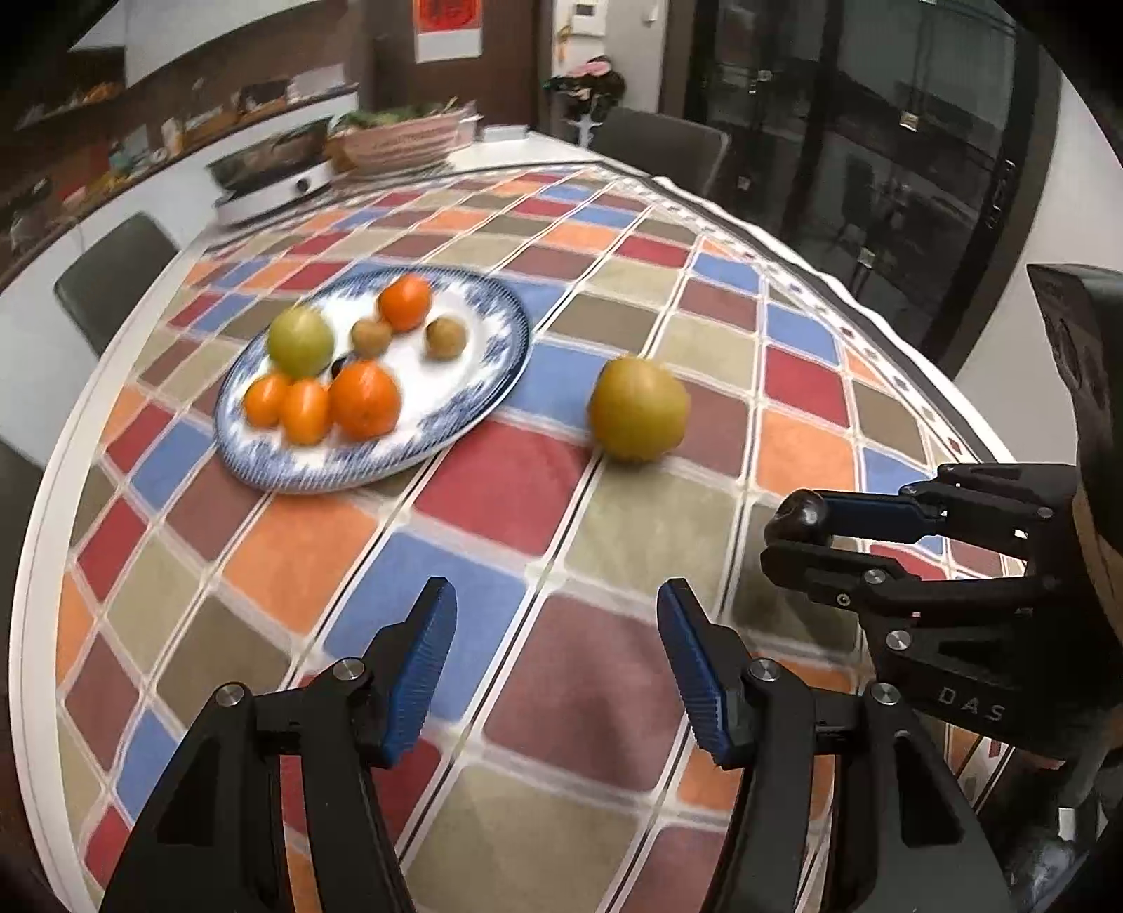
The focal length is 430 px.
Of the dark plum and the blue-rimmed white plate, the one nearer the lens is the dark plum.
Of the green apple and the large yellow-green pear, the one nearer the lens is the large yellow-green pear.
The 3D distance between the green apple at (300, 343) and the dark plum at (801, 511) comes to 27.7 cm.
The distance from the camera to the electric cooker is 48.9 cm.
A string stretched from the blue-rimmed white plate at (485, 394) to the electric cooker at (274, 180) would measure 70.0 cm.
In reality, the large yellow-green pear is 4.6 cm wide.
